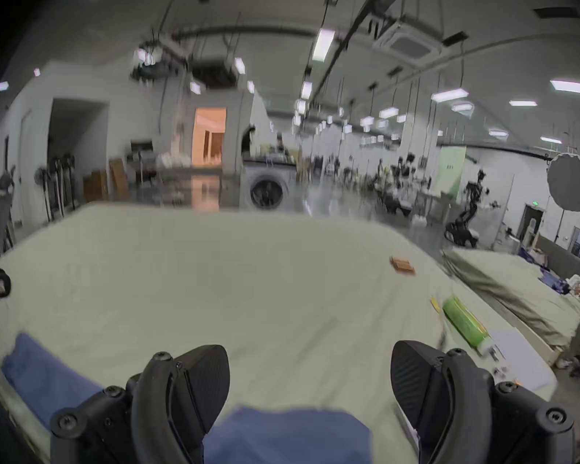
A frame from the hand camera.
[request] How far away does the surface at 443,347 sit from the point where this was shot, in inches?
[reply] The camera is 11.8 inches from the surface at 443,347.
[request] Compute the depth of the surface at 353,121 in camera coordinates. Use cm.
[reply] About 787.2 centimetres.
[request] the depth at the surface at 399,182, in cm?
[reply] Roughly 466.1 centimetres from the viewpoint.
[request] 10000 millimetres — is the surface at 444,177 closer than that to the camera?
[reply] yes
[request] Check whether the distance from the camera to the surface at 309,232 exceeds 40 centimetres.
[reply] yes
